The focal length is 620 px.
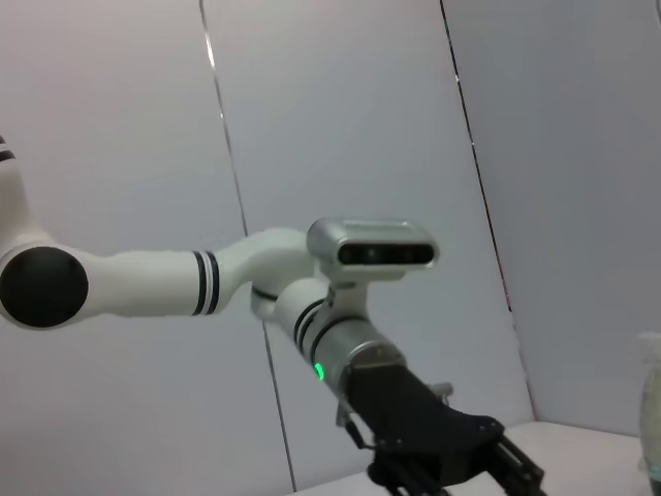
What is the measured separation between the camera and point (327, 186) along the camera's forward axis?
3.155ft

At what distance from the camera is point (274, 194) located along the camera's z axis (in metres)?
0.935

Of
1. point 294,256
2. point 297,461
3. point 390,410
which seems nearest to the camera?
point 390,410

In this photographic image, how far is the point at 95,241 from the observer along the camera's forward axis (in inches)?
33.48

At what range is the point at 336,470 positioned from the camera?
0.916 meters

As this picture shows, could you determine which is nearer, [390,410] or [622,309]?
[390,410]

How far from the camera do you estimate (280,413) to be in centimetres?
90.6

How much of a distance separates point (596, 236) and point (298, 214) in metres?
0.415

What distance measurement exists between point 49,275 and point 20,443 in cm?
46.0

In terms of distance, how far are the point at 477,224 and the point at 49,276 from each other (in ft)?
2.385

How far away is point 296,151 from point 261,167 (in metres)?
0.061

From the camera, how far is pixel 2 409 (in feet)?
2.619

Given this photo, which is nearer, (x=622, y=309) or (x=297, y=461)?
(x=622, y=309)

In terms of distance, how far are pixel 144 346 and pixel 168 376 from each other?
53 mm

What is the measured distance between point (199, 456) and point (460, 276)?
18.80 inches

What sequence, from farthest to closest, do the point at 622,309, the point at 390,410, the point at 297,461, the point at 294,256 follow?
the point at 297,461, the point at 622,309, the point at 294,256, the point at 390,410

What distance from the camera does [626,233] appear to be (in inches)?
30.28

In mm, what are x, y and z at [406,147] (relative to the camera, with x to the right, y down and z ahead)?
(111, -165, 1009)

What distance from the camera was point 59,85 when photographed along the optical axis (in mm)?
859

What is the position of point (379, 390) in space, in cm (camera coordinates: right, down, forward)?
(3.0, 10.0, 44.5)

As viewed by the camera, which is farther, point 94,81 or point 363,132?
point 363,132

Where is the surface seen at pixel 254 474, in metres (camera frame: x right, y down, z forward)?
(-0.116, 0.316, 0.882)

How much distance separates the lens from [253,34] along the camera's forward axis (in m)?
0.956
